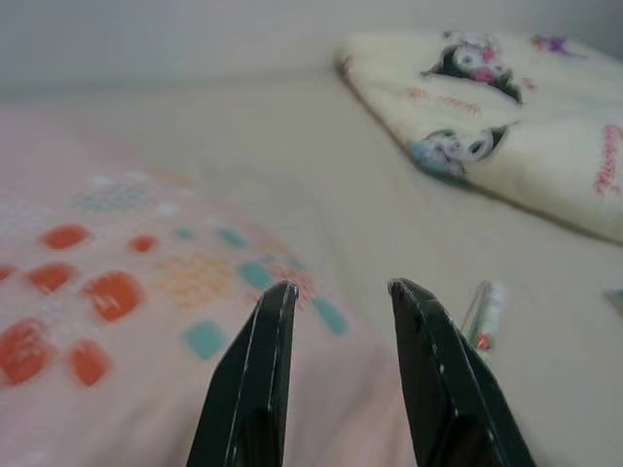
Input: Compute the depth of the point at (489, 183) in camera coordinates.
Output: ~628 millimetres
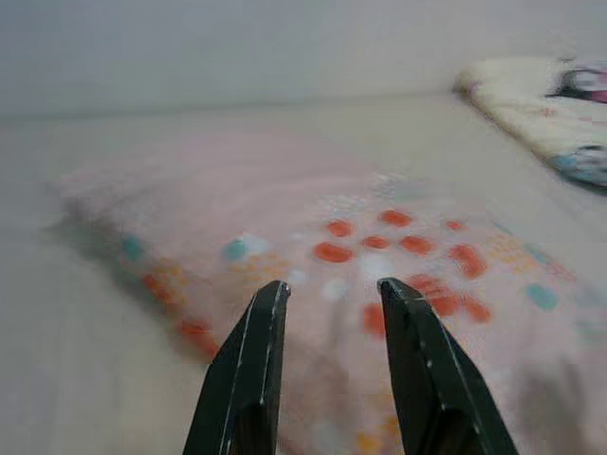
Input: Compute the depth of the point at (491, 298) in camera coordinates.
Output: ~303 millimetres
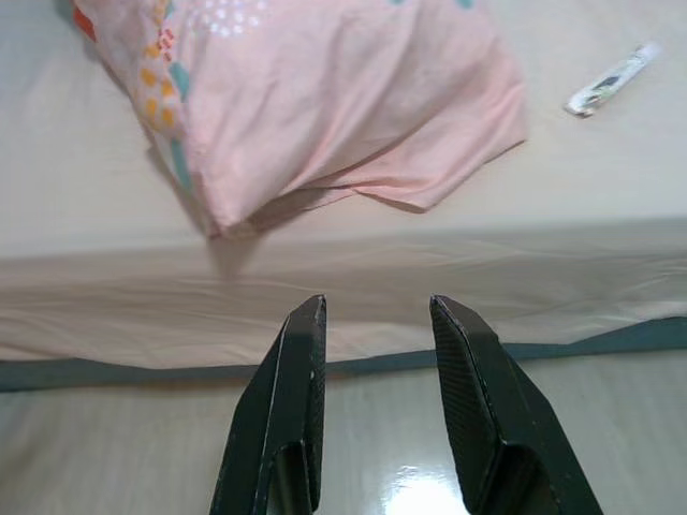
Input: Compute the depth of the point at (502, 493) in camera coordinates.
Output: ~72 millimetres
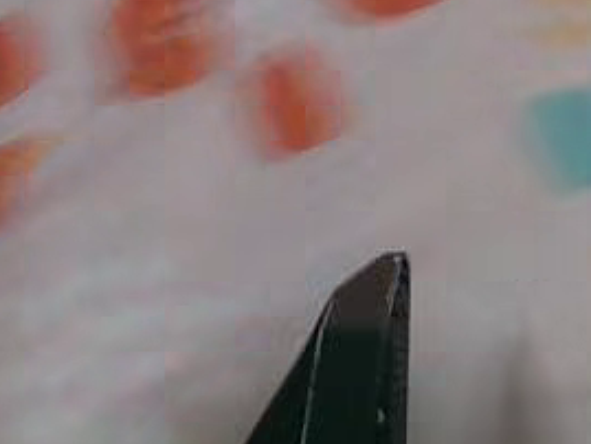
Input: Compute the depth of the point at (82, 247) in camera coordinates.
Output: ~191 millimetres
